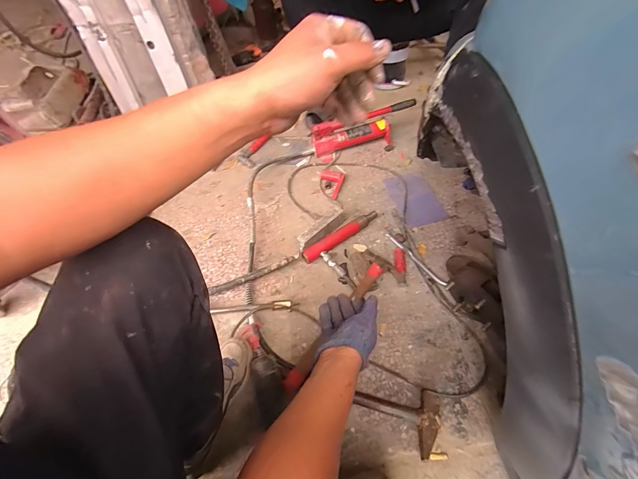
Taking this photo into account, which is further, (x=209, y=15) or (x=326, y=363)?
(x=209, y=15)

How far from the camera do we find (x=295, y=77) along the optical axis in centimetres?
27.0

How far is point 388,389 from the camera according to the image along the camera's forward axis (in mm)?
698

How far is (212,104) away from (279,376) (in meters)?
0.579

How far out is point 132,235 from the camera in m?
0.346

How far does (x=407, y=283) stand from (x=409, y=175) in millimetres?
434

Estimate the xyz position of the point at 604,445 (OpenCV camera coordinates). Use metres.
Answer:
(0.245, 0.177, 0.272)

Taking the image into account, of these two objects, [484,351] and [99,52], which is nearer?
[484,351]

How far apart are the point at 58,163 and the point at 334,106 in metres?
0.260

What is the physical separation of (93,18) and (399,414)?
139.5 centimetres

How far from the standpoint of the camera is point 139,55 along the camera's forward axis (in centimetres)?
107.4

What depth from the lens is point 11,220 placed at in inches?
9.51

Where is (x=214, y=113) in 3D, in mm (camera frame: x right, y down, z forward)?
(-90, -109, 275)

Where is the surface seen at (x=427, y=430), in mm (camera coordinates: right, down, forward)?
(212, 372, 618)

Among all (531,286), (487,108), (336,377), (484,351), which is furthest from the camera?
(484,351)

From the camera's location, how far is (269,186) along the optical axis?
43.78 inches

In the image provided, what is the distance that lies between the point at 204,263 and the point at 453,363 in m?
0.712

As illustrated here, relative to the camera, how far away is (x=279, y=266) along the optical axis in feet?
2.880

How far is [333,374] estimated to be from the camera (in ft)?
1.442

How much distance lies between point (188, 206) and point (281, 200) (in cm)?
32.2

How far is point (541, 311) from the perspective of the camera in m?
0.325

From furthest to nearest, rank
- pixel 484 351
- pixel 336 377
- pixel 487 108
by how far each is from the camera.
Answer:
pixel 484 351, pixel 336 377, pixel 487 108

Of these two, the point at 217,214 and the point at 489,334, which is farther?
the point at 217,214
